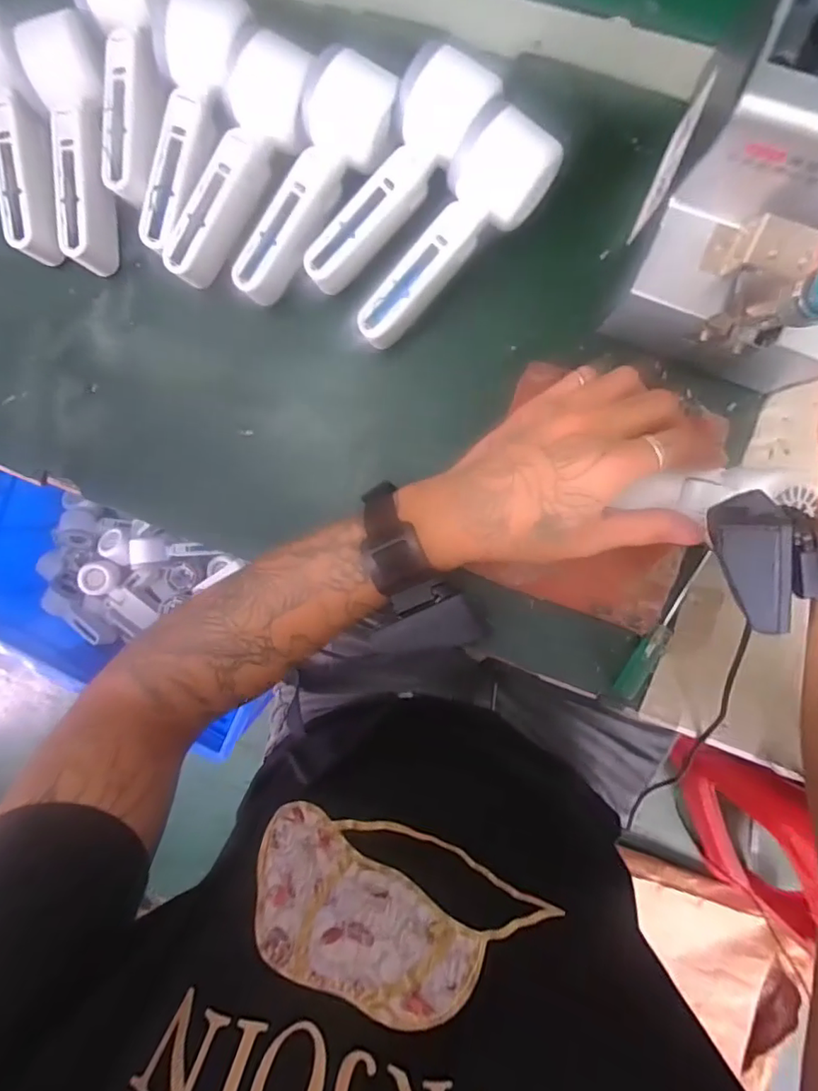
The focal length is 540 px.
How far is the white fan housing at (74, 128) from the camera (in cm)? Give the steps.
Edges: (50, 14), (106, 277)
Actual span ≈ 19.0 cm
Span in the image = √((106 − 50)² + (277 − 14)²) = 269 px
Depth = focal length × actual span ÷ span in the image = 540 × 19.0 ÷ 269 = 38.1 cm
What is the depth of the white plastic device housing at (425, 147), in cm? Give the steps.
Edges: (472, 57), (310, 279)
Actual span ≈ 18.3 cm
Span in the image = √((472 − 310)² + (279 − 57)²) = 275 px
Depth = focal length × actual span ÷ span in the image = 540 × 18.3 ÷ 275 = 35.9 cm
